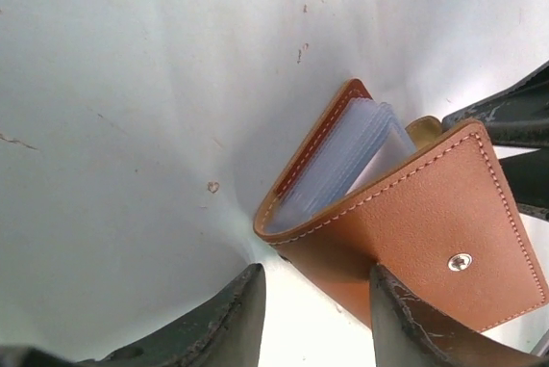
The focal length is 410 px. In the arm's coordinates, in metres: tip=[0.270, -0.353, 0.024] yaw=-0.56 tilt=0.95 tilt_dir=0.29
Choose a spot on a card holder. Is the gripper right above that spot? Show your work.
Card holder: at (427, 222)
Spot straight below the gripper: (316, 272)
Offset right in the image ≈ 0.023 m
Offset up in the image ≈ 0.020 m
Image right, in the arm's axes = (cos(yaw), sin(yaw)) = (cos(-0.56), sin(-0.56)) = (0.847, -0.531)
Image up, in the arm's axes = (-sin(yaw), cos(yaw)) = (0.531, 0.847)
Move = offset right × image right + offset up × image up = 0.023 × (0.847, -0.531) + 0.020 × (0.531, 0.847) = (0.030, 0.005) m
Goal = tip + move = (0.270, -0.353) + (0.030, 0.005) = (0.300, -0.348) m
Distance to move = √(0.030² + 0.005²) = 0.030 m
Lined up (within 0.02 m)? 0.030 ≥ 0.02, so no
